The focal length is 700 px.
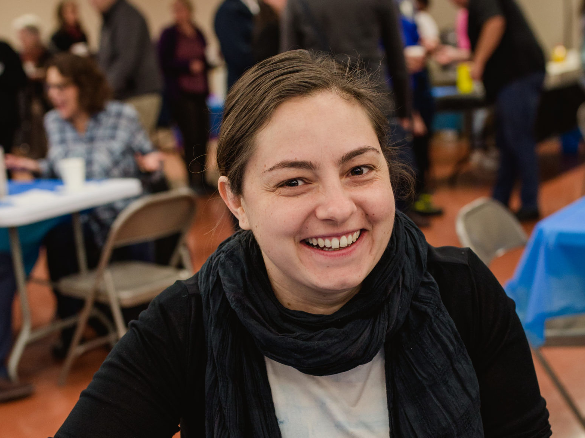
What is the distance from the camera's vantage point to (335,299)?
113 centimetres

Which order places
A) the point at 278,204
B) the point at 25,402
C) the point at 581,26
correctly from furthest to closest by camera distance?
1. the point at 581,26
2. the point at 25,402
3. the point at 278,204

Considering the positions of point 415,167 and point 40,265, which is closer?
point 415,167

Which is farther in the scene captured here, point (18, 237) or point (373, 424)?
point (18, 237)

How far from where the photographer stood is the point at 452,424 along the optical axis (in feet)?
3.52

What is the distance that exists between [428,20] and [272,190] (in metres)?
7.68

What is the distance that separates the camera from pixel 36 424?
2.70 meters

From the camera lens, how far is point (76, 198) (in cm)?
298

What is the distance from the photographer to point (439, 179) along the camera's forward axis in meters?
6.59

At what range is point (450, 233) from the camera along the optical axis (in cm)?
466

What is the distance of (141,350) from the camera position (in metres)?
1.11

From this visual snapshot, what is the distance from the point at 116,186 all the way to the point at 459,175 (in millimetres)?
4341

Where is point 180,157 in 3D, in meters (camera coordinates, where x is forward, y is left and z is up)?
(7.97, 1.27, 0.70)

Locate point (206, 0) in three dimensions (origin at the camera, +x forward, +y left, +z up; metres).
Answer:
(11.35, 1.39, 3.55)

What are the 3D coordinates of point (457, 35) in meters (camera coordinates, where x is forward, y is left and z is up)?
(8.64, -2.06, 2.30)

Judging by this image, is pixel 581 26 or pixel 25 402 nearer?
pixel 25 402

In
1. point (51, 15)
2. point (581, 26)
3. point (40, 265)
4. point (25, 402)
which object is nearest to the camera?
point (25, 402)

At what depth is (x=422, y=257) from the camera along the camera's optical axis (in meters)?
1.16

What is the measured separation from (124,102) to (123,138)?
1490 mm

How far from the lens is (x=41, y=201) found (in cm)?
294

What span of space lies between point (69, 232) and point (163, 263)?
47 cm

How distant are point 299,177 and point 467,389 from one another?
0.43m

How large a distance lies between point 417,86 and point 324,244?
483 centimetres
